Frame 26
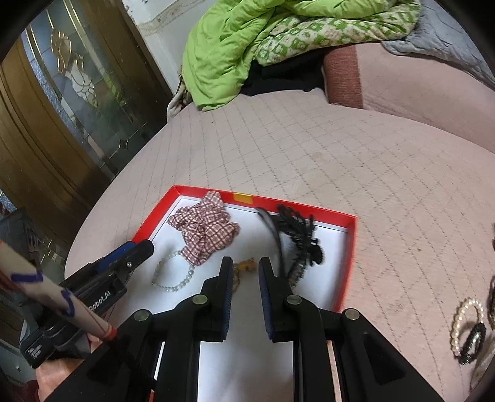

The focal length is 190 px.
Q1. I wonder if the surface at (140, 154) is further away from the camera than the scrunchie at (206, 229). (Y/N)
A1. Y

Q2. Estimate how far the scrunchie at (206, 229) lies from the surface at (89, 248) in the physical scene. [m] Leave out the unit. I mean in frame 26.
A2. 0.339

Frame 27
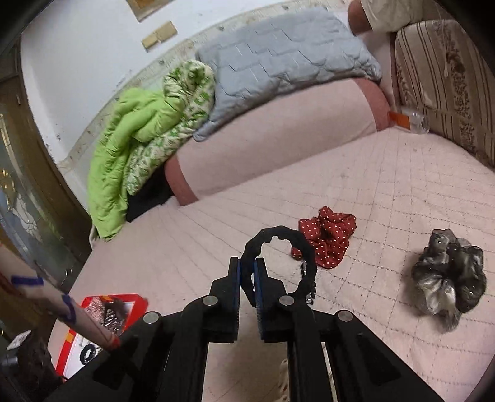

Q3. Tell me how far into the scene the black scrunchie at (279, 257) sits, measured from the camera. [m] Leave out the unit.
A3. 0.266

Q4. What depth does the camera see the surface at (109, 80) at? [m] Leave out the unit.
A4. 0.634

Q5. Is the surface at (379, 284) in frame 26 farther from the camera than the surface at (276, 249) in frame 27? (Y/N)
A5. N

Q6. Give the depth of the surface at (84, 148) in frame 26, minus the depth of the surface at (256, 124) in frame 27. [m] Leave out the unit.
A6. 0.083

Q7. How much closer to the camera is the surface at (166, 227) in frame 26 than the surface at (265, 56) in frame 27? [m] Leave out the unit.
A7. 0.198

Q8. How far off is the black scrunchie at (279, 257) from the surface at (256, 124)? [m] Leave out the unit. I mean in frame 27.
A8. 0.392

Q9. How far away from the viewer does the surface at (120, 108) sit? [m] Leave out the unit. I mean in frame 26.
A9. 0.703

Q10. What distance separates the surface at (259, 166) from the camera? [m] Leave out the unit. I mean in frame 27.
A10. 0.548

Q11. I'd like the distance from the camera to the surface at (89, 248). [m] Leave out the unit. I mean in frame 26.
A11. 0.311

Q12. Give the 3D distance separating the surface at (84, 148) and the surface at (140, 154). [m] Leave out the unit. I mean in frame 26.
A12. 0.402

